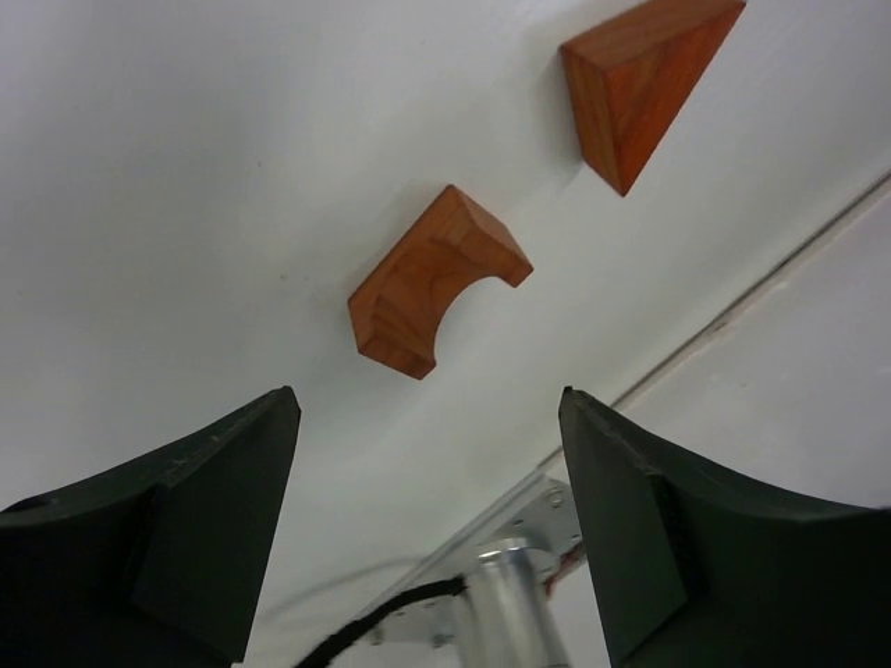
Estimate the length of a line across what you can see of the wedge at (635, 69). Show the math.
True span ≈ 3.7 cm
Edges: (581, 34), (686, 101)
Span in the image = √((686 − 581)² + (101 − 34)²) = 125 px
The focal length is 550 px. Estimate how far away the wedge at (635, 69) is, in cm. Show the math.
Depth = focal length × true span ÷ span in the image = 550 × 3.7 ÷ 125 = 16.3 cm
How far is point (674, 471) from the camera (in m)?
0.087
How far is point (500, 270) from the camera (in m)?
0.182
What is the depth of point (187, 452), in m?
0.098
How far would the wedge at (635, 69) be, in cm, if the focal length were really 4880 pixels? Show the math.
Depth = focal length × true span ÷ span in the image = 4880 × 3.7 ÷ 125 = 144.4 cm
